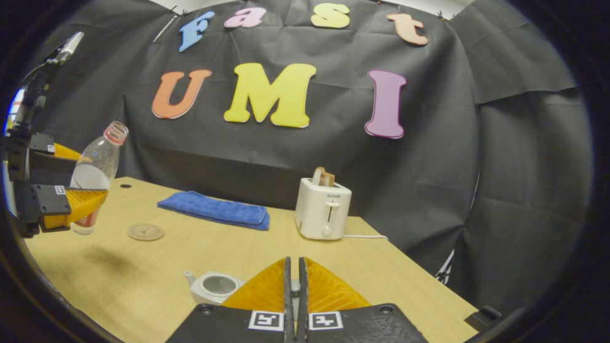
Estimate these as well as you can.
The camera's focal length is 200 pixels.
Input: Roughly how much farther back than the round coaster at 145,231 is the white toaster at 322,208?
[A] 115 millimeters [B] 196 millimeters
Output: [B]
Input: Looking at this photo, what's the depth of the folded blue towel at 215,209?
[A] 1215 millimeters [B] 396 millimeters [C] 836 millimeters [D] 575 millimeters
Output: [D]
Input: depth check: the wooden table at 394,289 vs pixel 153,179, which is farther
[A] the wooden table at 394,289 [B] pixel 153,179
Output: [B]
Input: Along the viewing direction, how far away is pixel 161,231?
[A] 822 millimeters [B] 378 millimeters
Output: [B]
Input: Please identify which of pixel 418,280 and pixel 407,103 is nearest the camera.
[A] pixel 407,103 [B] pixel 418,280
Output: [B]
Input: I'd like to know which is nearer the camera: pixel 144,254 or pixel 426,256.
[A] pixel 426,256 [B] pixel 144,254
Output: [B]
